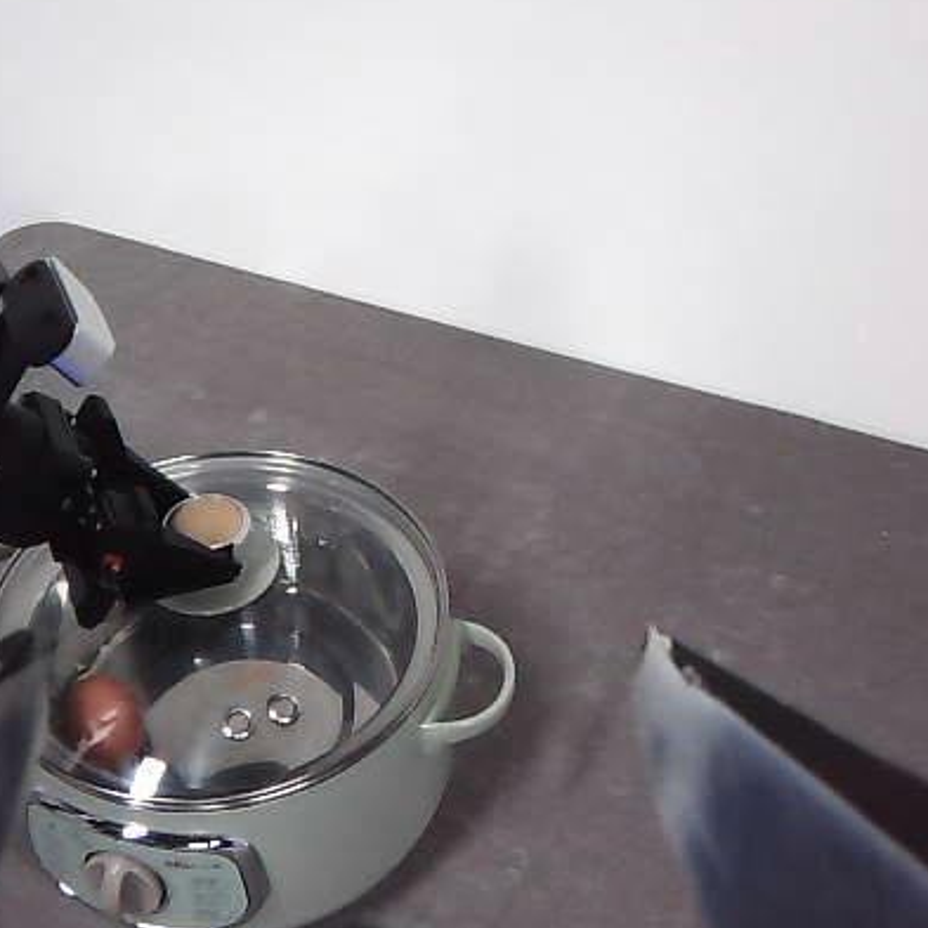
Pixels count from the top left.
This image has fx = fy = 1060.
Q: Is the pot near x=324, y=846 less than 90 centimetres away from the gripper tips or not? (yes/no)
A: yes
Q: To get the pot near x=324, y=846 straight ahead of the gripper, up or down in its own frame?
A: down
